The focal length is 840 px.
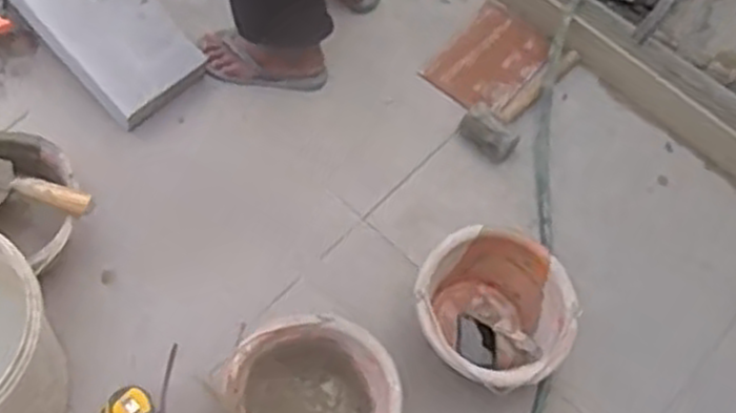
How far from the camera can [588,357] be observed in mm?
1487

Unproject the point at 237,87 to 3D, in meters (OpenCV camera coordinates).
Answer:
(-0.252, -0.227, 1.586)

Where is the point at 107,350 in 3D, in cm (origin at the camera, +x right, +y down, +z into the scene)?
(-43.0, 23.8, 134.6)

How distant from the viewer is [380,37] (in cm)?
169.7

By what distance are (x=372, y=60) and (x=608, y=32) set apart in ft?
1.506

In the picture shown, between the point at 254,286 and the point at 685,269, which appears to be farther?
the point at 685,269

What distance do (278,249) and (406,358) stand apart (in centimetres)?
29.0

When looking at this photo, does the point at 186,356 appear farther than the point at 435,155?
No

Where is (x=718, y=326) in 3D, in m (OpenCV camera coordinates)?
(0.617, 0.213, 1.554)

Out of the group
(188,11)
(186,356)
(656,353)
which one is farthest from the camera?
(188,11)

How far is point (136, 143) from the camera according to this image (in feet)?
4.927

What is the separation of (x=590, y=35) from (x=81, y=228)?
3.358ft

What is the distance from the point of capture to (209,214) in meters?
1.476

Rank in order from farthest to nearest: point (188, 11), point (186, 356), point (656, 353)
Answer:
point (188, 11) → point (656, 353) → point (186, 356)

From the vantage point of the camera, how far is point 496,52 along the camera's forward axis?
5.620 feet

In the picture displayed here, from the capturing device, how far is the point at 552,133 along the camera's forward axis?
1.672 meters

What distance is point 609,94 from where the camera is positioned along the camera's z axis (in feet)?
5.482

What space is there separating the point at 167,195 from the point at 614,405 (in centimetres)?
84.6

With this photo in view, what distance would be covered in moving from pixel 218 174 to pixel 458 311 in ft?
1.616

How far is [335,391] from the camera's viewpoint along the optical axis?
1331 millimetres

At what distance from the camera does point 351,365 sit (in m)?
1.303

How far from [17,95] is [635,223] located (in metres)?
1.189

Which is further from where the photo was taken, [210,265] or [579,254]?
[579,254]
